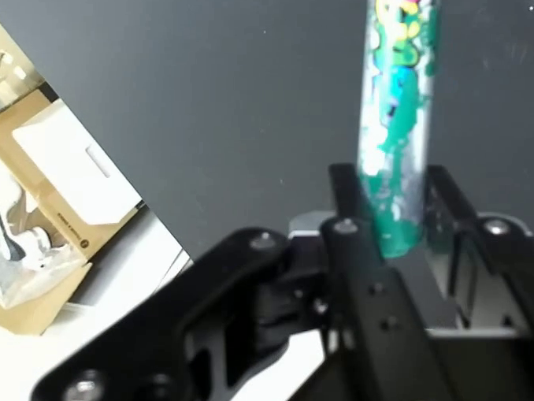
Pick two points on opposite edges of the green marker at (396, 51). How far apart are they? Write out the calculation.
Physical size ~ 1.8 cm
Edge pixels: (364, 49), (434, 55)
Size in the image = sqrt((434 - 364)**2 + (55 - 49)**2) = 70 px
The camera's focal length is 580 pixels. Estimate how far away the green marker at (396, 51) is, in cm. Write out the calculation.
Depth = focal length * physical size / size in the image = 580 * 1.8 / 70 = 14.9 cm
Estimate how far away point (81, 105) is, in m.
0.711
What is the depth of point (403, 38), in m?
0.148
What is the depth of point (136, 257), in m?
2.179
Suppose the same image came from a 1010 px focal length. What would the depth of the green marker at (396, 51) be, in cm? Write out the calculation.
Depth = focal length * physical size / size in the image = 1010 * 1.8 / 70 = 26.0 cm
